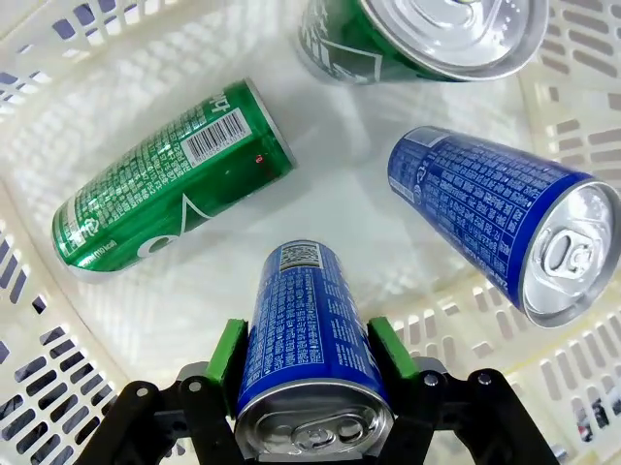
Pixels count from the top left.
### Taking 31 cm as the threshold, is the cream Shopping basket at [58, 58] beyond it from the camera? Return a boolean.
false

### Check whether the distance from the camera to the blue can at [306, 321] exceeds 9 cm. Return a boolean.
true

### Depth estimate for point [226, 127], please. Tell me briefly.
The z-distance from the camera to point [226, 127] is 14.0 cm.

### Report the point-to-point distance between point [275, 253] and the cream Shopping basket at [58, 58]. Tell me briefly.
Straight-line distance, point [275, 253] to the cream Shopping basket at [58, 58]: 16.1 cm.

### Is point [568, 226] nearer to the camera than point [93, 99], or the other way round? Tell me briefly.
Checking point [93, 99] against point [568, 226], the one with less depth is point [568, 226].

